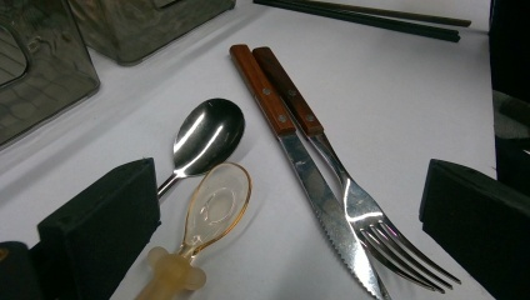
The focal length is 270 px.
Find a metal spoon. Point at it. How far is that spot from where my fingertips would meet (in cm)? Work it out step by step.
Where the fingertips would meet: at (288, 168), depth: about 11.4 cm
Metal spoon: at (206, 134), depth: about 15.8 cm
Forward = object depth - fingertip depth = 15.8 - 11.4 = 4.4 cm
Right of the fingertips: about -4.3 cm
Down from the fingertips: about -1.7 cm
Distance = sqrt(forward^2 + right^2 + down^2) = sqrt(4.4^2 + (-4.3)^2 + (-1.7)^2) = 6.4 cm
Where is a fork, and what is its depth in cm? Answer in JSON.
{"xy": [350, 194], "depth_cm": 15.6}
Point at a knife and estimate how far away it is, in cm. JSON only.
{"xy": [300, 156], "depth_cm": 16.6}
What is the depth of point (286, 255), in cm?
13.3
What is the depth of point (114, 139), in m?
0.162
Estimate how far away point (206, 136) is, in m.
0.157
